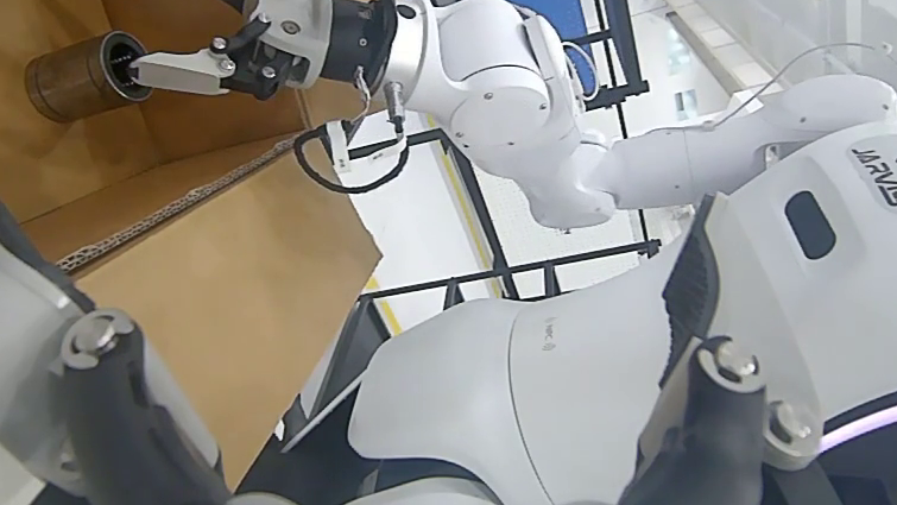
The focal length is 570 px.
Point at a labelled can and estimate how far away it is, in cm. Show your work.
Position in the image: (83, 80)
Edge pixels: (76, 43), (99, 112)
Size in the image = sqrt((99 - 76)**2 + (112 - 43)**2) = 73 px
Physical size ~ 4.8 cm
Depth = focal length * physical size / size in the image = 570 * 4.8 / 73 = 37.5 cm
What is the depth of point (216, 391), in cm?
27.0
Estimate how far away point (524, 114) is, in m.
0.413
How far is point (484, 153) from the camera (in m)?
0.446
